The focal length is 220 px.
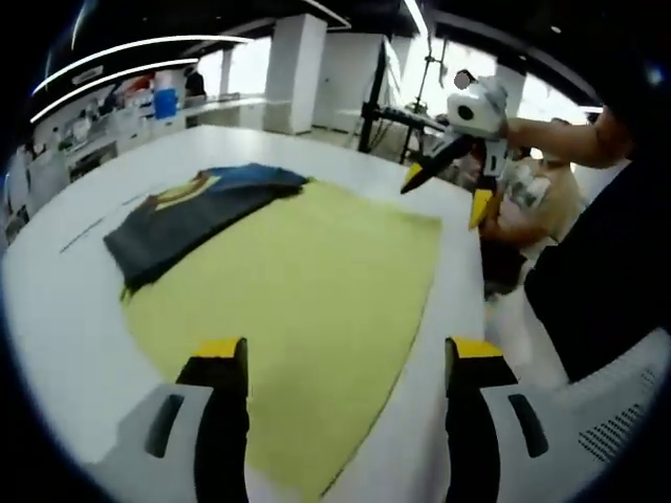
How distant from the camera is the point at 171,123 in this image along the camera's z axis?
4.810 ft

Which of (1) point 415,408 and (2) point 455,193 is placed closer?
(1) point 415,408

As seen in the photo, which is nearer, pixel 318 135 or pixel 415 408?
pixel 415 408

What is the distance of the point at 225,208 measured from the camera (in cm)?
27.0

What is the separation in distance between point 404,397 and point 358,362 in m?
0.045

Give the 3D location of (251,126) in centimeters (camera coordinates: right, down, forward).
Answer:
(-126.6, -163.6, 252.4)

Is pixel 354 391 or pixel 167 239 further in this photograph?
pixel 167 239

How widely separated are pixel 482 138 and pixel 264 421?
0.363 m

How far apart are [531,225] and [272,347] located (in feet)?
3.216

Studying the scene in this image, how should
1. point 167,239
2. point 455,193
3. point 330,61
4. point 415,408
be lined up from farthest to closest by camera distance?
point 330,61, point 455,193, point 167,239, point 415,408

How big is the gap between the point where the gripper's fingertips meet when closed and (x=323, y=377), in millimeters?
44

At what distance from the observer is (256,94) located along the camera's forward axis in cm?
408.0

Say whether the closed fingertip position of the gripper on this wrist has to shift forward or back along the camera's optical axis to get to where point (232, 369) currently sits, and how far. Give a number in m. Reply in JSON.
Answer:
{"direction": "back", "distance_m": 0.053}

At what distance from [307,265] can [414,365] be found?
13.6 cm

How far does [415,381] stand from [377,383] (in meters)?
0.031

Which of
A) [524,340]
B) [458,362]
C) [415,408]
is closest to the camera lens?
[458,362]

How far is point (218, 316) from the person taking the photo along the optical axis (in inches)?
6.08

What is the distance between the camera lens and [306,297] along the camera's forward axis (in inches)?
7.46

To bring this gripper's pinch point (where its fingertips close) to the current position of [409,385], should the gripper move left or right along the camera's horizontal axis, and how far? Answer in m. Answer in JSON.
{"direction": "right", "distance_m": 0.051}

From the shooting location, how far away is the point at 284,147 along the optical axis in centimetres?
54.7

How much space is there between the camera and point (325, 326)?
169mm

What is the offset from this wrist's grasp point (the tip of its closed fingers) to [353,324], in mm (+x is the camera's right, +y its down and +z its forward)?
(10, 13, 51)

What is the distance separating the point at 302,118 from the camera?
12.631 ft

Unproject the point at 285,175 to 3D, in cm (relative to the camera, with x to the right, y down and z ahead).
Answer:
(-10.1, -12.3, 36.2)

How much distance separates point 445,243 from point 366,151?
2.013ft

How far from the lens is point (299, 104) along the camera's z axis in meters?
3.577

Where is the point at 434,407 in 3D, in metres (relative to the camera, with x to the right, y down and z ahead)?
(0.067, 0.119, 0.123)
